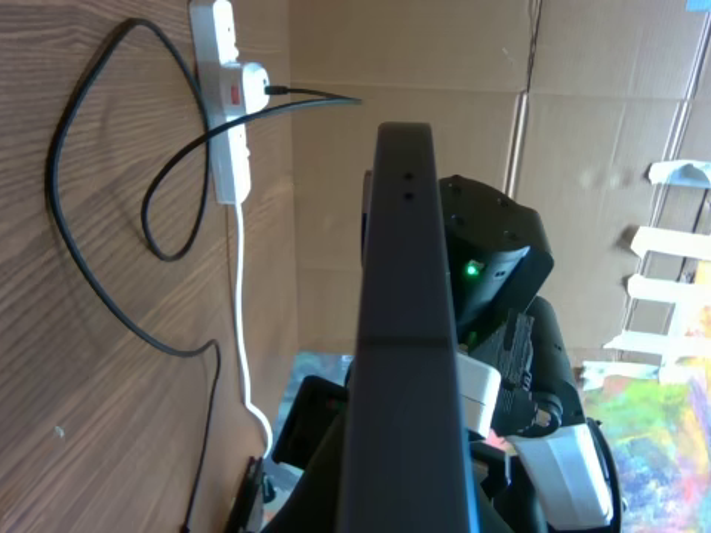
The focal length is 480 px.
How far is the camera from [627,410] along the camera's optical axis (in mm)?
1154

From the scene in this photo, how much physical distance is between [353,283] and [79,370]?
77.8cm

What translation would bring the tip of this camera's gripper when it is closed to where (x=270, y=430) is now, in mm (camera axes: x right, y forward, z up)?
(-143, 708, -238)

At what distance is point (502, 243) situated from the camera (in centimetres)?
22.6

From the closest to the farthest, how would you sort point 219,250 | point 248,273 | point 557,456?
point 557,456 → point 219,250 → point 248,273

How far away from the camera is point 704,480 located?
122.2cm

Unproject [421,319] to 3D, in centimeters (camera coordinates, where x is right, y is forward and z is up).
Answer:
(1.0, 7.4, -0.8)

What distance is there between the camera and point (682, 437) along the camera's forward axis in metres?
1.172

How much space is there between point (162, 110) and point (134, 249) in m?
0.123

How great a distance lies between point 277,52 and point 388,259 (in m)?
0.807

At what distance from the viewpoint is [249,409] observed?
27.75 inches

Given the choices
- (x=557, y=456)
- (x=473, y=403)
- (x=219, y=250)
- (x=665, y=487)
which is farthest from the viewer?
(x=665, y=487)

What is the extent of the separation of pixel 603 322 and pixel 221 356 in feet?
2.829

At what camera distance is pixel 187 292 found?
0.477 meters

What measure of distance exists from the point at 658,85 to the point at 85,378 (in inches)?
39.18

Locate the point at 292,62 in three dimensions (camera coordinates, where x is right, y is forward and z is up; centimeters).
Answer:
(-11.6, 89.8, 37.8)

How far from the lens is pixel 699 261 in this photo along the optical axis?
984mm

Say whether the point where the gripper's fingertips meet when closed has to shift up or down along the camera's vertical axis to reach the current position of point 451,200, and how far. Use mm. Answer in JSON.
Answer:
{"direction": "up", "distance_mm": 67}

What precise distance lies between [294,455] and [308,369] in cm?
96.0

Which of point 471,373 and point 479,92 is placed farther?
point 479,92

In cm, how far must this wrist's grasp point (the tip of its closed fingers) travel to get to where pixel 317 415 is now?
13.2

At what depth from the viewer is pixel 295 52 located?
89.1cm

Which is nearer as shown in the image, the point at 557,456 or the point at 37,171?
the point at 37,171

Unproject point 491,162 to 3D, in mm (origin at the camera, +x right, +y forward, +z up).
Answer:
(267, 938, 206)

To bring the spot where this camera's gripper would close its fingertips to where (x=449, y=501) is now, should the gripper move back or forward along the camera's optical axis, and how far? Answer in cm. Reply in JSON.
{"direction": "back", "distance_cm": 4.0}

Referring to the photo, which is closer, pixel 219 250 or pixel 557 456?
pixel 557 456

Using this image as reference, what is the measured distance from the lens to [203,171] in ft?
1.662
